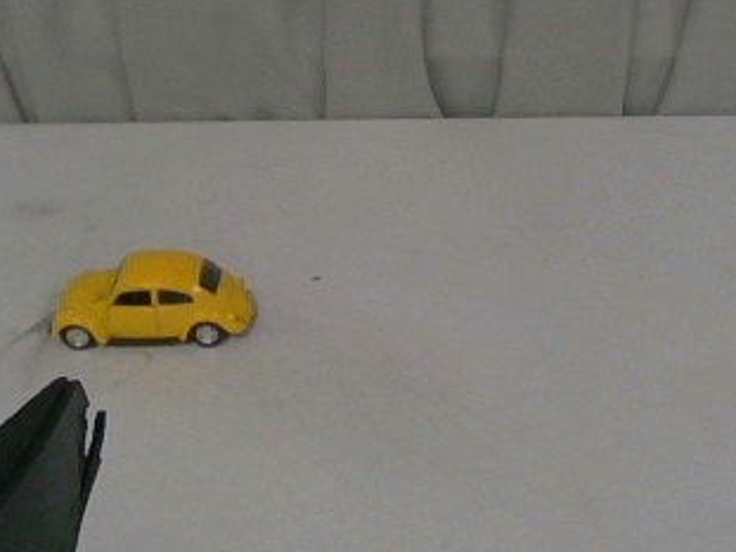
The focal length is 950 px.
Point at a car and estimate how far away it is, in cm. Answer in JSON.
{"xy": [159, 297], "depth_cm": 46.9}
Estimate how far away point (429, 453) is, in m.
0.435
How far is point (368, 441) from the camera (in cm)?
44.1
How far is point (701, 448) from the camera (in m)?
0.435
